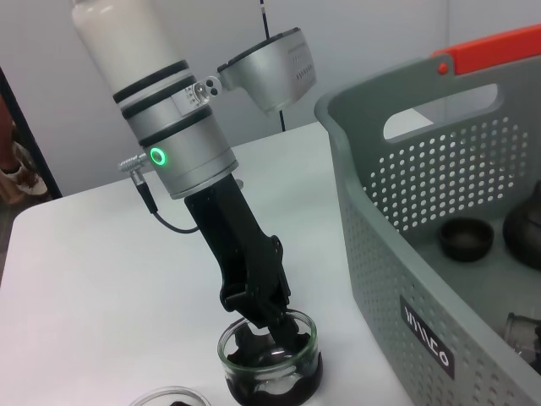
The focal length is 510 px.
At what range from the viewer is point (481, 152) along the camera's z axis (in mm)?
468

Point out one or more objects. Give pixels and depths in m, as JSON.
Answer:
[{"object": "storage bin", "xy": [406, 245], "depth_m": 0.289}, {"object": "teacup", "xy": [270, 359], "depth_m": 0.392}, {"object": "black lid", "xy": [466, 239], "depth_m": 0.488}]

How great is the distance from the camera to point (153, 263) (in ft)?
1.866

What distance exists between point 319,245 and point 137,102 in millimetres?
280

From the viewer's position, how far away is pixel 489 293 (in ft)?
1.469

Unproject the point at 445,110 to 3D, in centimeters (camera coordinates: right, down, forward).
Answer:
(26.8, -15.1, 81.0)

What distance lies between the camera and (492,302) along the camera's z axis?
44.1 cm

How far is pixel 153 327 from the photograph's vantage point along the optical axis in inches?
19.26

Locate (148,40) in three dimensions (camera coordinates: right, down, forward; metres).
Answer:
(-0.077, -0.101, 0.314)

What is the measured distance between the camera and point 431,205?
484mm

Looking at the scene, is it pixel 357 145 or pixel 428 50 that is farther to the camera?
pixel 428 50

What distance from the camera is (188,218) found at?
0.629 m

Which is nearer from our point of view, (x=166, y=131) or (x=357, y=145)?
(x=166, y=131)

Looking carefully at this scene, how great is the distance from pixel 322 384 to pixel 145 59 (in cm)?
27.2

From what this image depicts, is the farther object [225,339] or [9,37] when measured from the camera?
[9,37]

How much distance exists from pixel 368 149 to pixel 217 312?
0.209 metres

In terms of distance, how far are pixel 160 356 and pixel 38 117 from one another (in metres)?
0.479

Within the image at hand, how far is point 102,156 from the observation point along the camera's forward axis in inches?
32.22
